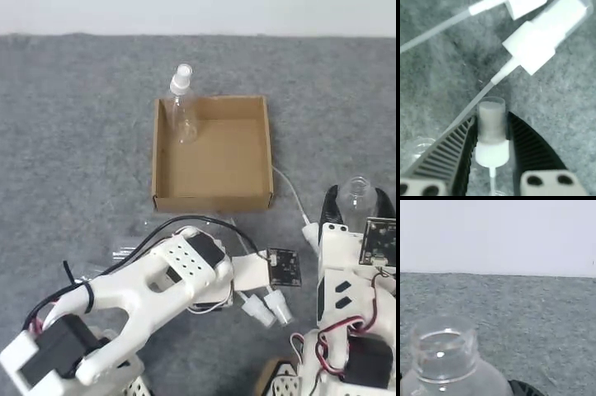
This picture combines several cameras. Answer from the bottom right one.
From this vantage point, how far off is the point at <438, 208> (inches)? About 16.6 inches from the camera.
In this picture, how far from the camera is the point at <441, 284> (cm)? The camera is 42.3 centimetres from the point at <441, 284>.
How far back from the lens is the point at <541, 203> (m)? Depth: 0.434 metres.
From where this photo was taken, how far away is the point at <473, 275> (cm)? About 44.7 centimetres.
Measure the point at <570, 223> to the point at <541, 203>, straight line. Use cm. Estimated: 4.7 centimetres.
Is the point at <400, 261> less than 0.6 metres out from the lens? yes
